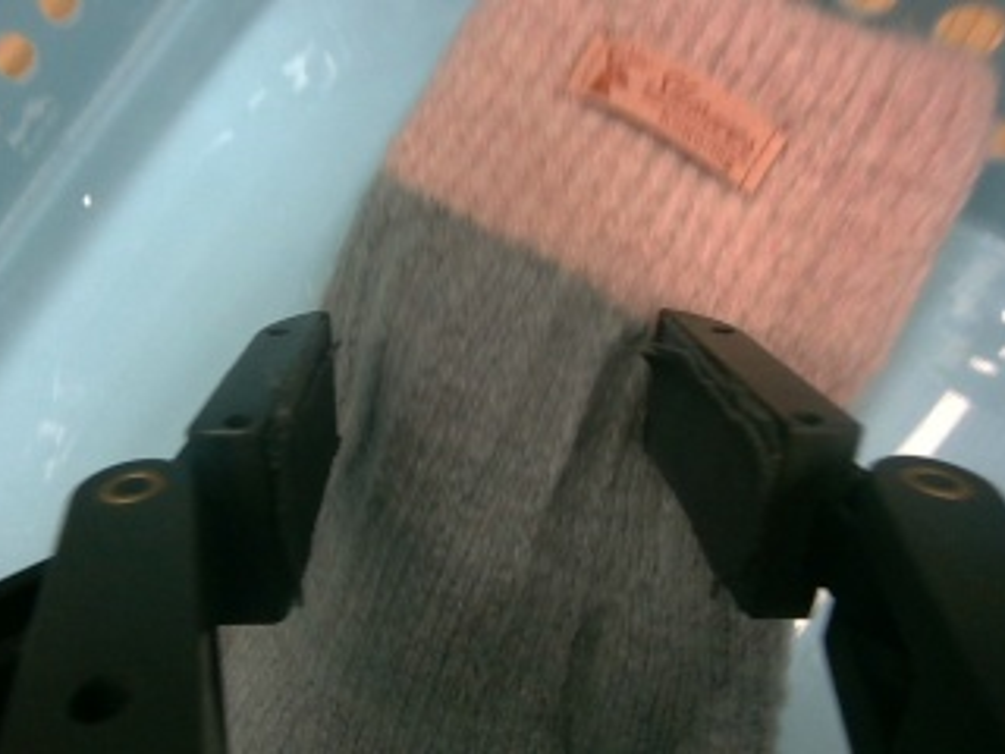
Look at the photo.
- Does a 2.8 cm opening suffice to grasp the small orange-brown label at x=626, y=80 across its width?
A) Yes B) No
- A)
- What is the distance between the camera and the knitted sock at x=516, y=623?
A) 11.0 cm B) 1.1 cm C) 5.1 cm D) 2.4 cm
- A)
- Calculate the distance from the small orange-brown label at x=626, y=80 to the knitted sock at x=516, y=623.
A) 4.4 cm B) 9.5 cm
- B)
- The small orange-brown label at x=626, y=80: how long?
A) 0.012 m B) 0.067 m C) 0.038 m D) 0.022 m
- C)
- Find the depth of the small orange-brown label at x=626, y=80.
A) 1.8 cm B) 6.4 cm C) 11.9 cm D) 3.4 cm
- C)
